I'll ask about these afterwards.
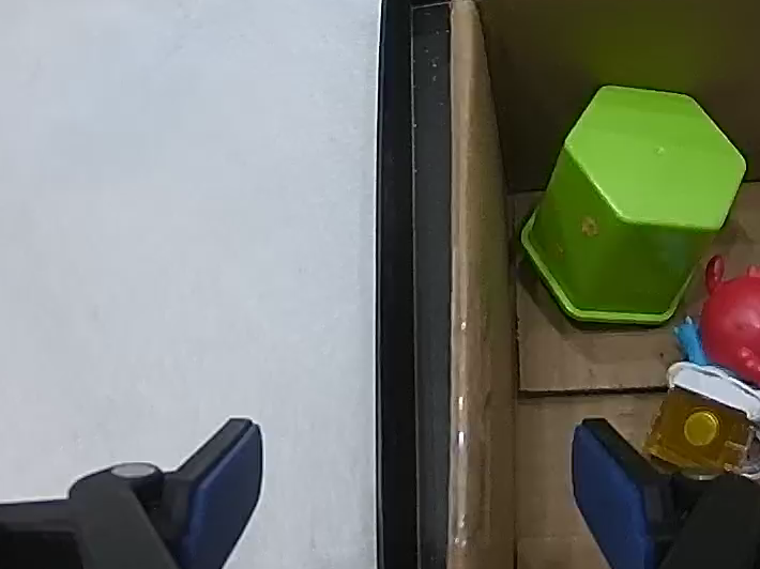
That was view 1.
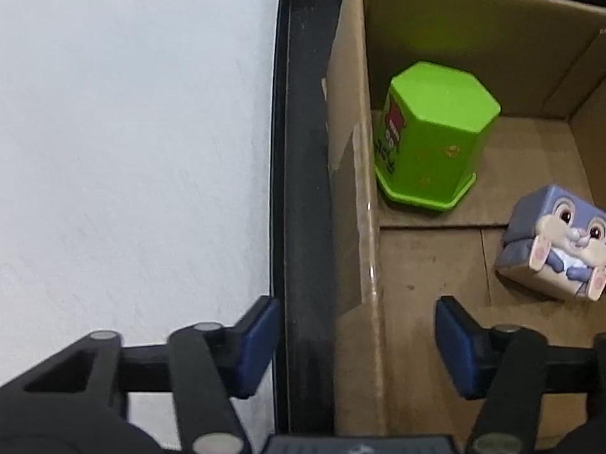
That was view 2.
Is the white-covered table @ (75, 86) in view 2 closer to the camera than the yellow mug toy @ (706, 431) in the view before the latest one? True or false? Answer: False.
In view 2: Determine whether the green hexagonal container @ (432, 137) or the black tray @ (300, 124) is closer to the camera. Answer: The green hexagonal container.
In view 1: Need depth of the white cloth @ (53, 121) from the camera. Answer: Roughly 364 millimetres.
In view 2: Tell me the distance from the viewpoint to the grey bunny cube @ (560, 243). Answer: Roughly 209 millimetres.
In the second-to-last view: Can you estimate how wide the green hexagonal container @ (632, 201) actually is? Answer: Roughly 48 millimetres.
